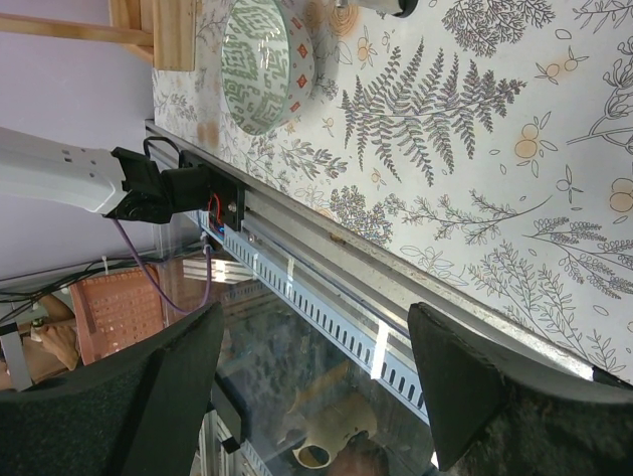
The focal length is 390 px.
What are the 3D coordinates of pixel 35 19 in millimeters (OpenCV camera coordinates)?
(-371, -288, 521)

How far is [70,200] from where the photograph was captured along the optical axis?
0.425 meters

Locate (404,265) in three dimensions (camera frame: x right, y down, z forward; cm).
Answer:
(7.3, 2.3, 32.8)

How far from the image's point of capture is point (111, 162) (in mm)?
451

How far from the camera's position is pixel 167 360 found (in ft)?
0.306

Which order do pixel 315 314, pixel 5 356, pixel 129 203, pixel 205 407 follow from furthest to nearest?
pixel 5 356, pixel 129 203, pixel 315 314, pixel 205 407

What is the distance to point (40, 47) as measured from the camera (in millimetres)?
644

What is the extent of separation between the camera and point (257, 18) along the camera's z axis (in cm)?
36.4

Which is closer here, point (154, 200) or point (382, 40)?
point (382, 40)

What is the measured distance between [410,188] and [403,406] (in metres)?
0.199

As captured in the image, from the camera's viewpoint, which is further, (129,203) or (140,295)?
(140,295)

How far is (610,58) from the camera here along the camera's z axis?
0.642ft

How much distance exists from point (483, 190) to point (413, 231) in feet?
0.224

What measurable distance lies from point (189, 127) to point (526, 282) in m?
0.542

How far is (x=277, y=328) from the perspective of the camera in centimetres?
51.9

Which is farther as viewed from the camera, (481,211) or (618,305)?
(481,211)

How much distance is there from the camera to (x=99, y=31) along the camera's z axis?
567 millimetres

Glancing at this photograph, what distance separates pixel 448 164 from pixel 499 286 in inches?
3.59

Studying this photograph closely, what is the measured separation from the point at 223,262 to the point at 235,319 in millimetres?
94

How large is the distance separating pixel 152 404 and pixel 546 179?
23.4 centimetres

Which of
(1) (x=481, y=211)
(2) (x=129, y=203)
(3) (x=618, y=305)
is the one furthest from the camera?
(2) (x=129, y=203)

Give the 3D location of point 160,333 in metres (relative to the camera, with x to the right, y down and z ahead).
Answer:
(-0.040, 0.025, 0.100)

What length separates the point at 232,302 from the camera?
0.622m
